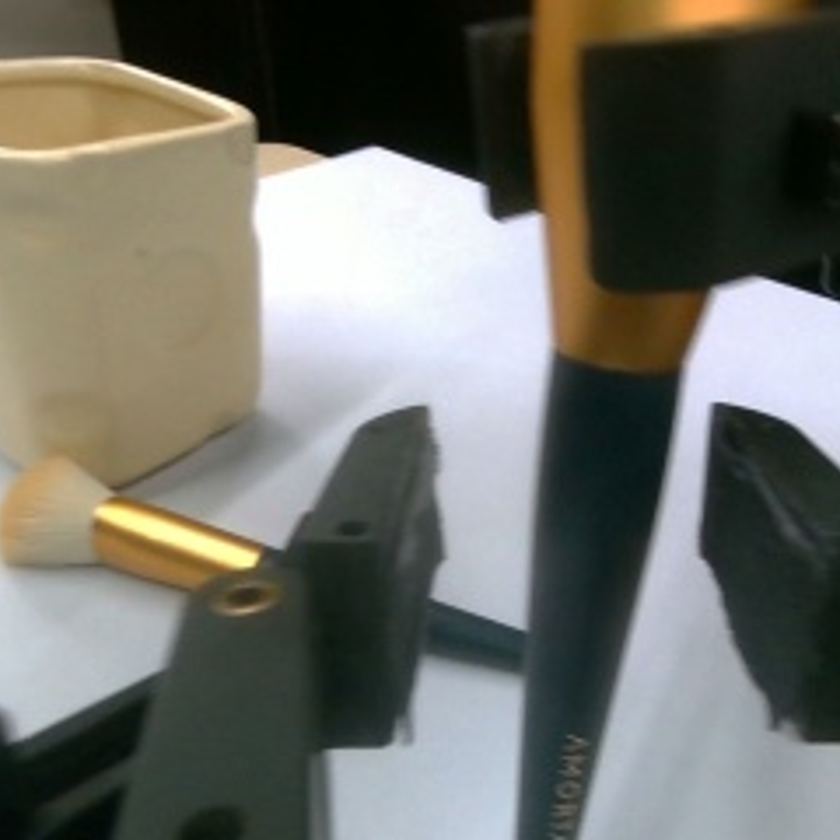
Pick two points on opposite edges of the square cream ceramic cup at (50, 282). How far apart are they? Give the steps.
True size ≈ 12.5 cm
Edges: (44, 59), (55, 454)
Size in the image = √((55 - 44)² + (454 - 59)²) = 395 px
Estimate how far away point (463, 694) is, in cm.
20.2
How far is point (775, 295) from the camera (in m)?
0.460
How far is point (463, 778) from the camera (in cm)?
18.3
